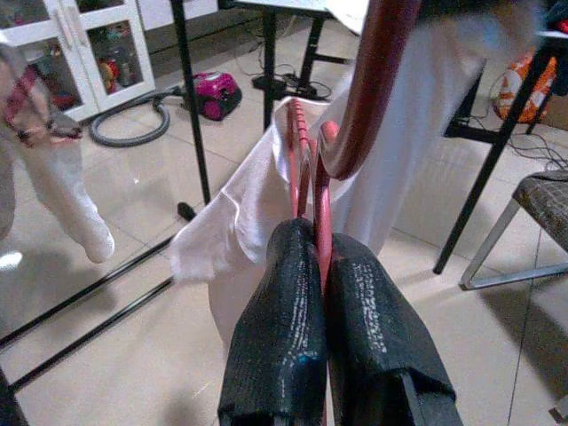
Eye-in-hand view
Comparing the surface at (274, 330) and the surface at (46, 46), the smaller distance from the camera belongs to the surface at (274, 330).
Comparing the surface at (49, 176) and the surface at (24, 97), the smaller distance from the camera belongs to the surface at (24, 97).
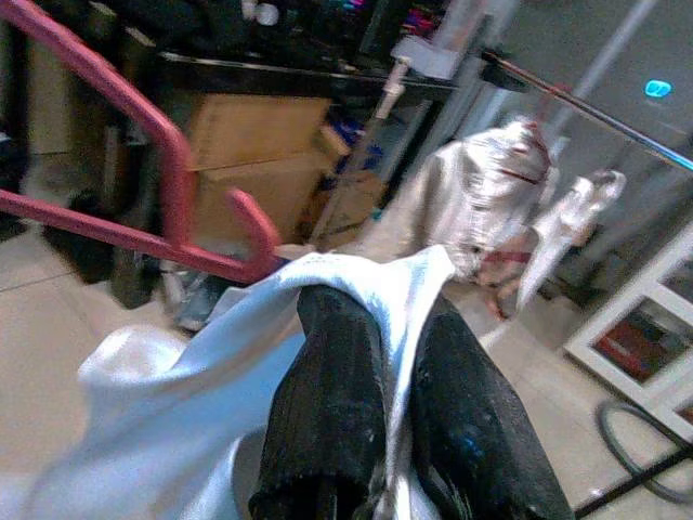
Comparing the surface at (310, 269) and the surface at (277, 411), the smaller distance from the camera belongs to the surface at (277, 411).
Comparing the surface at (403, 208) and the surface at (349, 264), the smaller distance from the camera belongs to the surface at (349, 264).
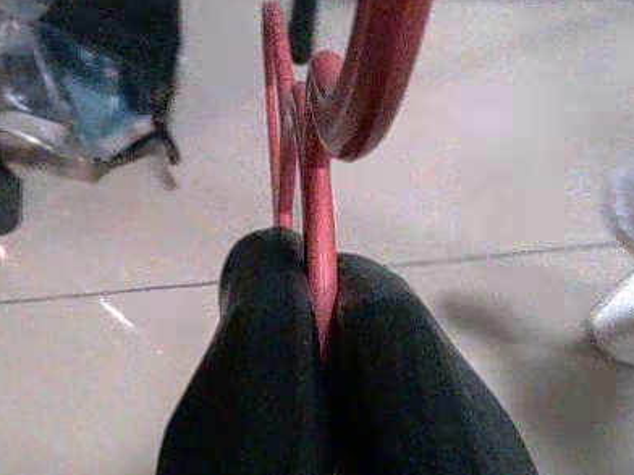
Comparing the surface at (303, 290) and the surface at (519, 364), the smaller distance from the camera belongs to the surface at (303, 290).
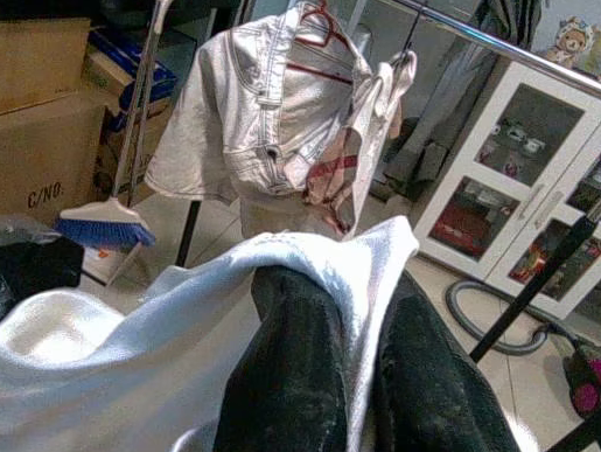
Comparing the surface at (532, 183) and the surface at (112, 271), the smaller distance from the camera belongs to the surface at (112, 271).
